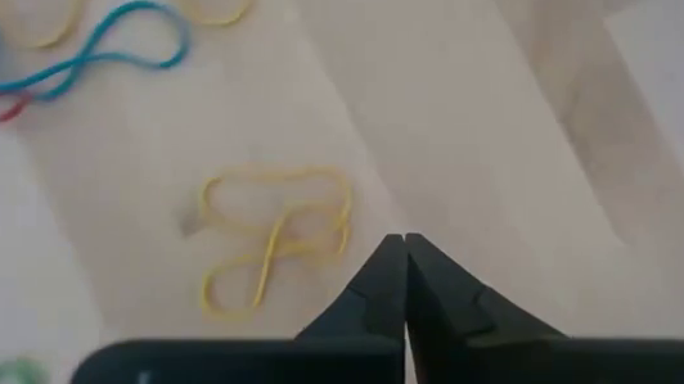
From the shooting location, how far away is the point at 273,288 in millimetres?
194

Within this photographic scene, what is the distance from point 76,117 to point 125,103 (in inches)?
0.90

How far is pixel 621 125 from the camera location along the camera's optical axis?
202 millimetres

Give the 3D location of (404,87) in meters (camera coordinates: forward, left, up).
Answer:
(0.201, -0.031, 0.051)

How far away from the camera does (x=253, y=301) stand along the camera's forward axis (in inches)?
7.60

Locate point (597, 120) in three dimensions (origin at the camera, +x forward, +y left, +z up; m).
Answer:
(0.202, -0.129, 0.036)

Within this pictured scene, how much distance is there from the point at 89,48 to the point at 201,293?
4.95 inches

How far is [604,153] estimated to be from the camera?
0.20 meters

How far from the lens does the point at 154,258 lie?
194mm

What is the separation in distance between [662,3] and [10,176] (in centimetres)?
33.1

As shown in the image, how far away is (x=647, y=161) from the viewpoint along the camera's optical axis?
0.20 meters

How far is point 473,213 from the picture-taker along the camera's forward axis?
0.649 ft

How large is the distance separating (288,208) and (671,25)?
22.0 cm

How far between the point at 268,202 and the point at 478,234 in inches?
3.99

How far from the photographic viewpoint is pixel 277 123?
199 mm

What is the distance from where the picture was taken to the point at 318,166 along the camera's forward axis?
7.79 inches

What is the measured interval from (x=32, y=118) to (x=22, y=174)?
0.084 ft

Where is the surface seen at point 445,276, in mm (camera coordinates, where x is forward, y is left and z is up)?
(79, -20, -16)
